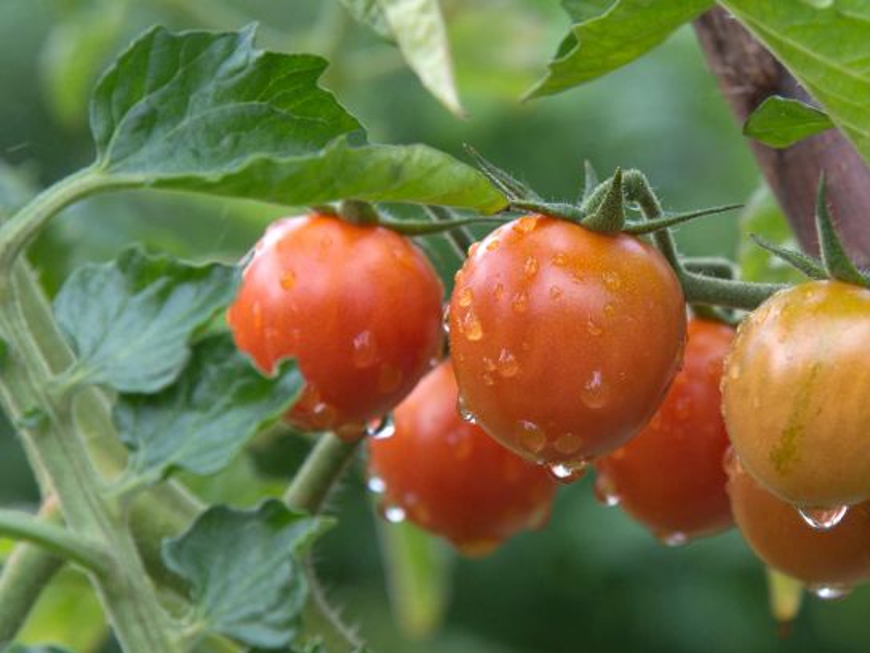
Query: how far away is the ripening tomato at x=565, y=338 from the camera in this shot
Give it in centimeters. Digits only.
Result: 38.3
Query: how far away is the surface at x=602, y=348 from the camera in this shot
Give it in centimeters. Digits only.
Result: 38.1
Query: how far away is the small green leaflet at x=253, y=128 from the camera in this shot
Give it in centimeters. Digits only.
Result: 34.5
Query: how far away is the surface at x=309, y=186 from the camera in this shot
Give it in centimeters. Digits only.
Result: 33.6
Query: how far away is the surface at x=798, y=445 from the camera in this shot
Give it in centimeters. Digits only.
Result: 36.5
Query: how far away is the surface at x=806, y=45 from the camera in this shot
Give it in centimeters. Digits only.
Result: 33.8
